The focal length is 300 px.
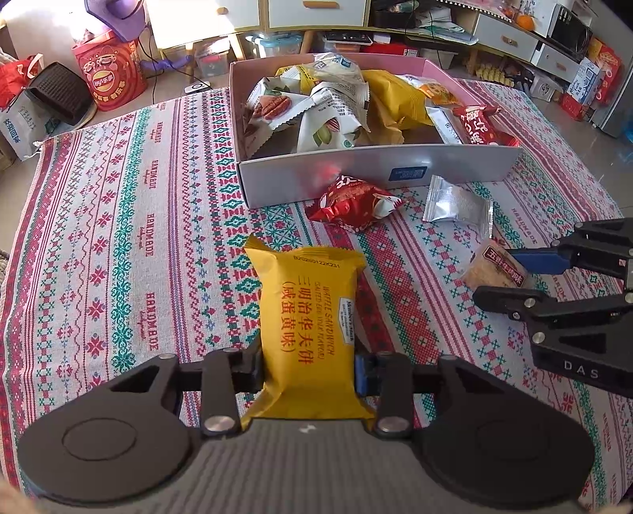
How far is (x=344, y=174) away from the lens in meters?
0.20

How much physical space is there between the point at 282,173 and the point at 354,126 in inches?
2.55

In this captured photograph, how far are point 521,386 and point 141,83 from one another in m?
1.39

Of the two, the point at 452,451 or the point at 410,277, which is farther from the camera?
the point at 410,277

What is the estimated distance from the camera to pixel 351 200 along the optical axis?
0.606 feet

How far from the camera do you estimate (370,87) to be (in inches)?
9.56

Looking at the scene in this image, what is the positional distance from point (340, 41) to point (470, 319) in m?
1.17

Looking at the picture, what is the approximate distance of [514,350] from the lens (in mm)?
159

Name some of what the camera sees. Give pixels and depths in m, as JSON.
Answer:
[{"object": "patterned cloth", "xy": [139, 237], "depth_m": 0.197}, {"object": "grey cardboard box", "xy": [356, 170], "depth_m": 0.199}, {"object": "silver packet", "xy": [459, 206], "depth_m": 0.196}, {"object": "red packet", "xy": [352, 202], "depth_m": 0.185}, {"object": "yellow waffle sandwich packet", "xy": [307, 316], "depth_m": 0.125}]

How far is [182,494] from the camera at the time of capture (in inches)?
1.43

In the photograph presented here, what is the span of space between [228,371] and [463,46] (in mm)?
1532

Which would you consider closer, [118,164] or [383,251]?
[383,251]

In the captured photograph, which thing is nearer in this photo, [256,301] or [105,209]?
[256,301]

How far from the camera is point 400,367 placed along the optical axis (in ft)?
0.30

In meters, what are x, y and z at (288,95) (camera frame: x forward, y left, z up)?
(0.203, 0.016, 0.138)

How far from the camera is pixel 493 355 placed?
15.9 cm

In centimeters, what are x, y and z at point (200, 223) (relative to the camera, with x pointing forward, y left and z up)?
(20.6, 8.0, 3.5)

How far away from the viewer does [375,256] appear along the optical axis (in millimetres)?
199
